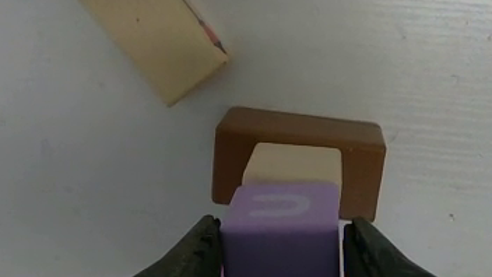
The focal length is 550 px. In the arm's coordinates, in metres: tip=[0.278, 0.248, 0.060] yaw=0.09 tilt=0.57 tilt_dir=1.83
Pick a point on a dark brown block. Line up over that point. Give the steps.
Dark brown block: at (362, 174)
Where the gripper would land: (281, 227)
Gap right in the picture ~ 0.023 m
Gap up in the picture ~ -0.001 m
Picture right, in the arm's axes = (cos(yaw), sin(yaw)) = (cos(0.09), sin(0.09)) = (0.996, 0.090)
Picture up, in the arm's axes = (-sin(yaw), cos(yaw)) = (-0.090, 0.996)
Move = gap right * picture right + gap up * picture up = 0.023 * (0.996, 0.090) + (-0.001) * (-0.090, 0.996) = (0.023, 0.001) m
Goal = tip + move = (0.278, 0.248) + (0.023, 0.001) = (0.301, 0.249) m
Length of the move = sqrt(0.023**2 + 0.001**2) = 0.023 m
Already lined up (within 0.02 m)? 0.023 >= 0.02, so no
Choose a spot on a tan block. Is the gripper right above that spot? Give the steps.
Tan block: at (146, 14)
Where the gripper would land: (281, 227)
Gap right in the picture ~ -0.055 m
Gap up in the picture ~ 0.053 m
Picture right, in the arm's axes = (cos(yaw), sin(yaw)) = (cos(0.09), sin(0.09)) = (0.996, 0.090)
Picture up, in the arm's axes = (-sin(yaw), cos(yaw)) = (-0.090, 0.996)
Move = gap right * picture right + gap up * picture up = -0.055 * (0.996, 0.090) + 0.053 * (-0.090, 0.996) = (-0.060, 0.048) m
Goal = tip + move = (0.278, 0.248) + (-0.060, 0.048) = (0.218, 0.296) m
Length of the move = sqrt((-0.060)**2 + 0.048**2) = 0.077 m
Lined up (within 0.02 m)? 0.077 >= 0.02, so no
